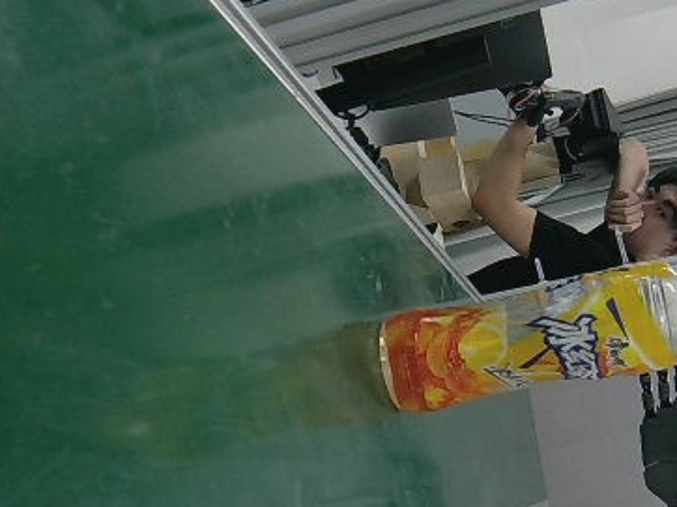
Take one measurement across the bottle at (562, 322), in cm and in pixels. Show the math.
Physical span ≈ 5.7 cm
Opposite edges: (555, 284), (572, 376)
Span in the image = sqrt((572 - 555)^2 + (376 - 284)^2) = 94 px
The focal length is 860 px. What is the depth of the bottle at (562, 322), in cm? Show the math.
Distance = focal length * physical span / span in the image = 860 * 5.7 / 94 = 52.1 cm
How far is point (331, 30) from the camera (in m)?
0.637
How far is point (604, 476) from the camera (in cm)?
167.6
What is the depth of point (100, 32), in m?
0.252
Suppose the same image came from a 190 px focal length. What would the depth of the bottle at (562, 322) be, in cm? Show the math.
Distance = focal length * physical span / span in the image = 190 * 5.7 / 94 = 11.5 cm
